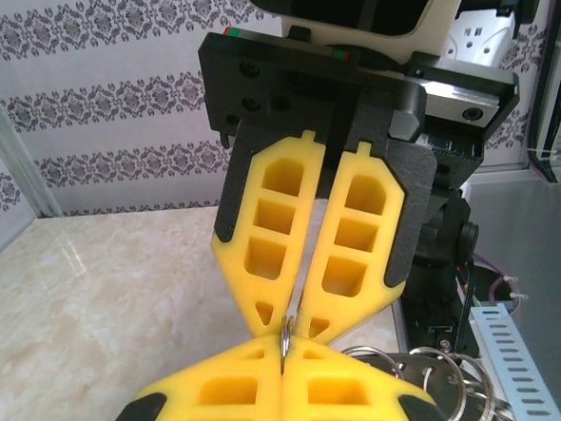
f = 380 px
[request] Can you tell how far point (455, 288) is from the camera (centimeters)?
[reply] Maybe 43.8 centimeters.
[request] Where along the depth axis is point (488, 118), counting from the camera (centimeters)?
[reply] It's roughly 12.0 centimeters from the lens.
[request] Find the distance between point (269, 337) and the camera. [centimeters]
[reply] 8.8 centimeters.
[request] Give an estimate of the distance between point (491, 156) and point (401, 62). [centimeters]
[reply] Close to 65.4 centimeters.
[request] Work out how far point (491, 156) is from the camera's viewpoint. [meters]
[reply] Estimated at 0.680 meters.
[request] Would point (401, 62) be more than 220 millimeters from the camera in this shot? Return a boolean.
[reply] false
